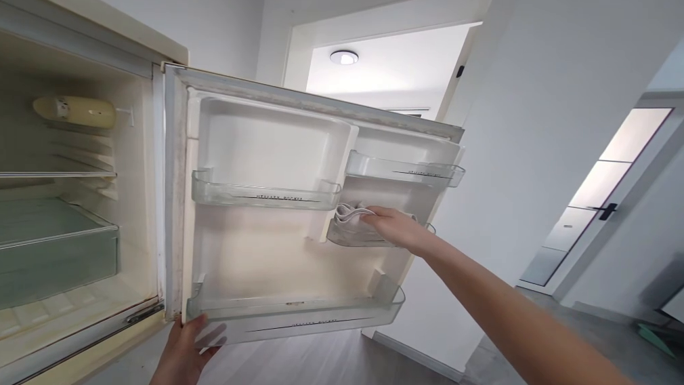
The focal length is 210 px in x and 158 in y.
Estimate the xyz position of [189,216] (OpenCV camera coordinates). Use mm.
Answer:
(-207, 44, 251)

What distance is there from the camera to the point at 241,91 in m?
0.269

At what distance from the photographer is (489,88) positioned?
2.706 feet

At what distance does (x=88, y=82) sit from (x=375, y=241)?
59.8cm

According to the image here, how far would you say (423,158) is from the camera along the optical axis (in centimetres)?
45.1

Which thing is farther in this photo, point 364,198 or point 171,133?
point 364,198

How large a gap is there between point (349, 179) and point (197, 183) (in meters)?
0.256

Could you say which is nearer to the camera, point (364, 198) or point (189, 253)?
point (189, 253)

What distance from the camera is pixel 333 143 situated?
1.181 ft

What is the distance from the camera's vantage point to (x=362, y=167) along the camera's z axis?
0.313 metres

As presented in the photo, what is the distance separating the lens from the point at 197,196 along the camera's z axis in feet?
0.745

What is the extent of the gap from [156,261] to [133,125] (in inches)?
13.22

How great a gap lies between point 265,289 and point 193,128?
1.380 ft

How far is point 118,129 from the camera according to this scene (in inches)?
11.69

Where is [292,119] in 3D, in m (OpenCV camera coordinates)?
(-0.077, -0.149, 0.322)

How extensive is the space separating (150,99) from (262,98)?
171mm

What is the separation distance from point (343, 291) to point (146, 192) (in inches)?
19.67

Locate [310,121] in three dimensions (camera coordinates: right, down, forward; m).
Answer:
(-0.051, -0.148, 0.333)

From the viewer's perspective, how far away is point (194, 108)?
0.212 m

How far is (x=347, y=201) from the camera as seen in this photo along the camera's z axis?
40.5 centimetres
